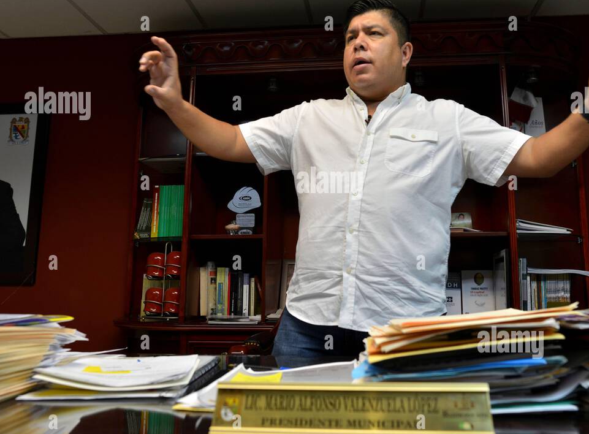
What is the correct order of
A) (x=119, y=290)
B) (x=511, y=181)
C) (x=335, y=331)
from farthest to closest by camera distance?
(x=119, y=290) → (x=511, y=181) → (x=335, y=331)

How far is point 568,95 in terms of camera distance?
3.25 metres

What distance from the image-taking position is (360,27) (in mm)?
1687

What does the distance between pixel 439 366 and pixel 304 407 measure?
6.5 inches

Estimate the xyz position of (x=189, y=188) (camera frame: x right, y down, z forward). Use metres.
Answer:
(-0.63, -0.17, 3.20)

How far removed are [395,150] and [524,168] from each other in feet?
1.26

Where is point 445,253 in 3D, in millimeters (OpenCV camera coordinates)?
(470, 114, 1602)

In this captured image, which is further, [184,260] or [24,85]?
[24,85]

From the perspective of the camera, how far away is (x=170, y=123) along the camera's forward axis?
3517 mm

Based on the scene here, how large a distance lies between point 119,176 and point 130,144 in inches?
9.1

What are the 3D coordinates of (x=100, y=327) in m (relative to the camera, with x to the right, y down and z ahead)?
(-1.28, 0.73, 3.58)

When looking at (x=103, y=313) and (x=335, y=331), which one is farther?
(x=103, y=313)

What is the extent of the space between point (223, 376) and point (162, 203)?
2.64m

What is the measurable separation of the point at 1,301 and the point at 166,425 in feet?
11.9

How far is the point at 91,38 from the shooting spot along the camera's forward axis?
3845mm

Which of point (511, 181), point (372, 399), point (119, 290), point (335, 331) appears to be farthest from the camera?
point (119, 290)

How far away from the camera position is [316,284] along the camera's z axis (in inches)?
61.3

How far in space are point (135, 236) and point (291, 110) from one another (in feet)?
6.42

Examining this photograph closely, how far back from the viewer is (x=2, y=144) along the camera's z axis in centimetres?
382

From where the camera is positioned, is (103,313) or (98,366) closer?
(98,366)

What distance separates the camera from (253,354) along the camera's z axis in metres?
2.12

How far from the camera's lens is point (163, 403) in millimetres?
712

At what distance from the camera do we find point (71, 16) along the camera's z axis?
11.8ft
